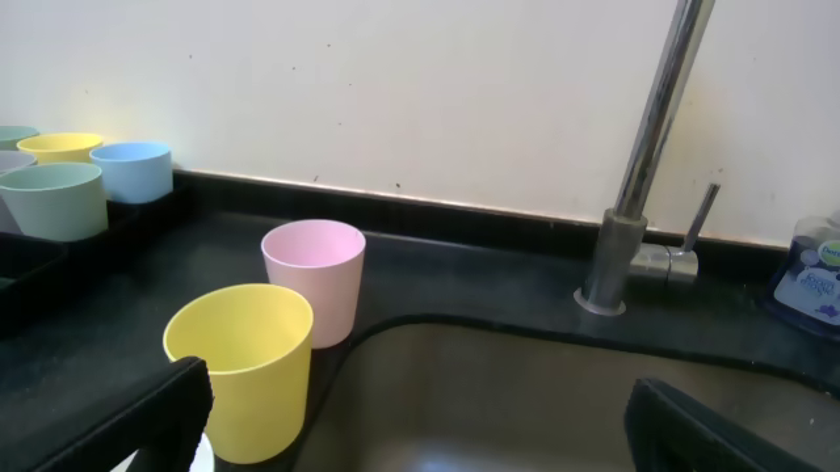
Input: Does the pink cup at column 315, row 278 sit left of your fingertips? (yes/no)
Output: yes
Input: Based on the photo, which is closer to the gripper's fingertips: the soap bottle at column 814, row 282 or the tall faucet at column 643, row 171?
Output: the tall faucet
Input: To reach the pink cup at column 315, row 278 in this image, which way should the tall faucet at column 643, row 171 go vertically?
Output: down
